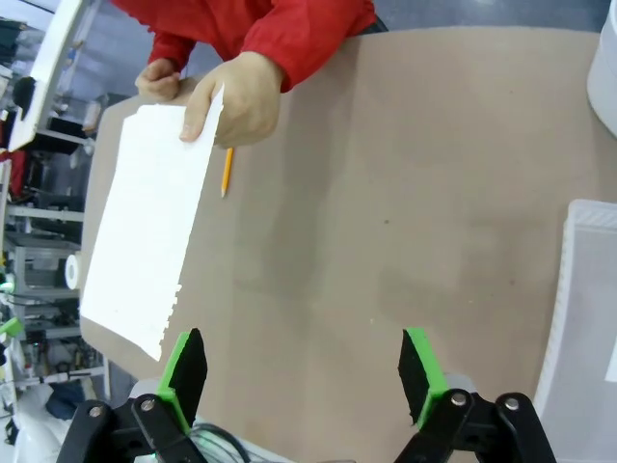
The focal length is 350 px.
Comparing the surface at (258, 202) and the surface at (62, 258), the smaller distance from the camera belongs to the surface at (258, 202).
Comparing the surface at (545, 98) and the surface at (266, 214), the smaller distance from the camera belongs to the surface at (545, 98).
Comparing the surface at (458, 306) and the surface at (126, 386), the smaller distance from the camera belongs to the surface at (458, 306).
The camera sees the surface at (338, 310) at a depth of 0.412 m.
The surface at (62, 258) lies at a distance from the surface at (458, 306) of about 2.776 m.
